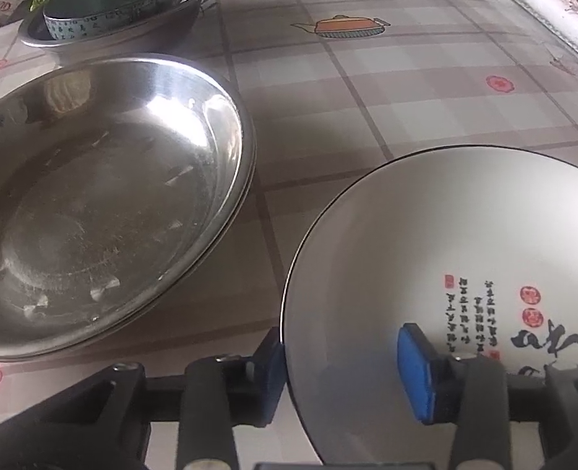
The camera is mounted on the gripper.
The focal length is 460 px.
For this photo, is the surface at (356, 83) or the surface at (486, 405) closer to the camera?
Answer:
Pretty sure it's the surface at (486, 405).
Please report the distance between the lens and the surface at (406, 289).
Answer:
About 17.7 centimetres from the camera.
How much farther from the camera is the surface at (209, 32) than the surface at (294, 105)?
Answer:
The surface at (209, 32) is 7.5 centimetres farther back.
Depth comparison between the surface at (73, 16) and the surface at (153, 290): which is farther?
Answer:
The surface at (73, 16) is the farther one.
